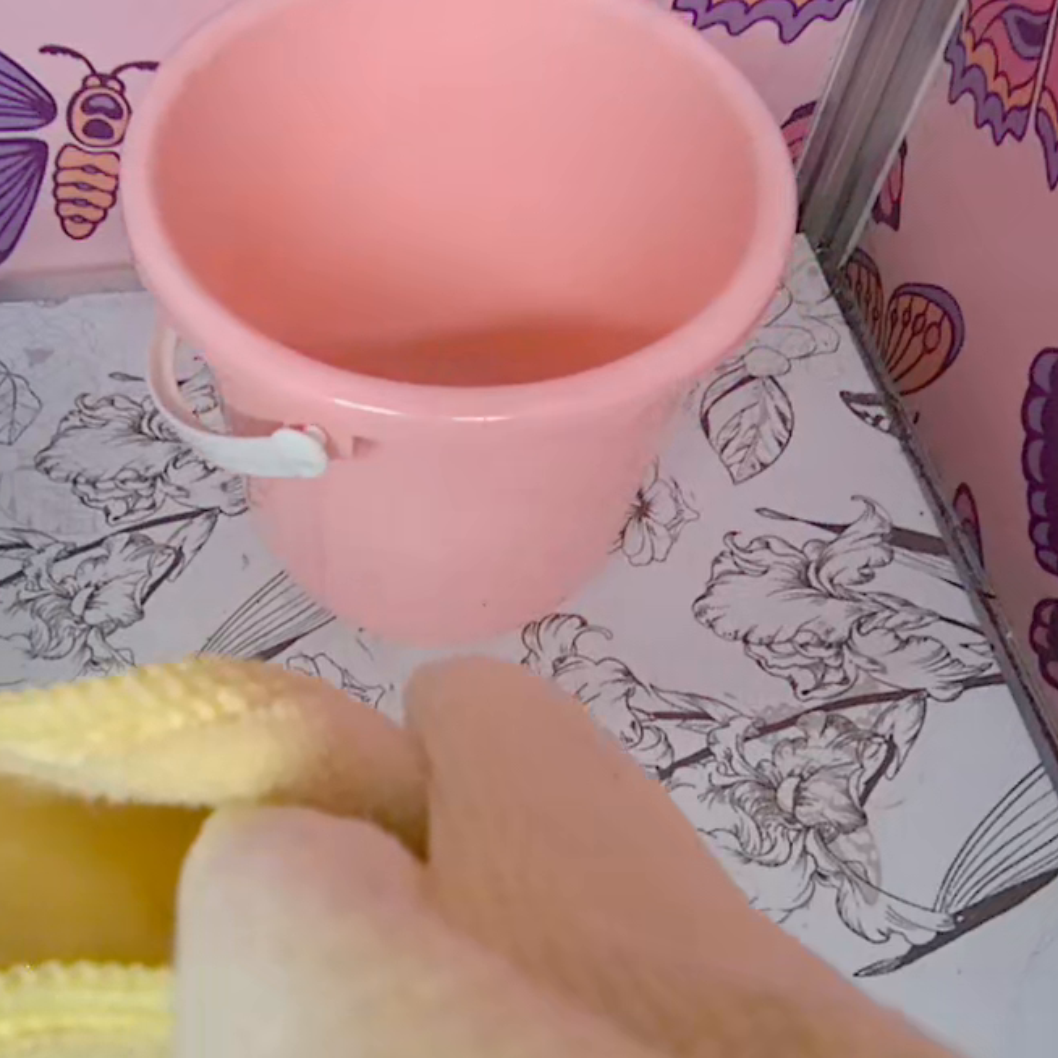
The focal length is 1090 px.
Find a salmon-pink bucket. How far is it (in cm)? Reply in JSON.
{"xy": [455, 170], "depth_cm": 45.1}
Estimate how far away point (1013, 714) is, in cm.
46.3
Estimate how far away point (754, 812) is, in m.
0.437
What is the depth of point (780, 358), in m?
0.560
